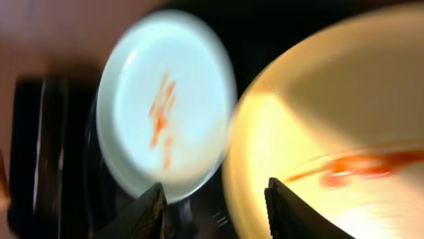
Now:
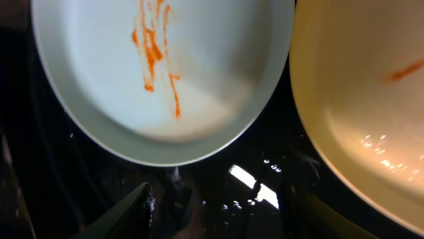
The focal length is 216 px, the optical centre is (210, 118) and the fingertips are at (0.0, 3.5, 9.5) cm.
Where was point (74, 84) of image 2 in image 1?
[111, 130]
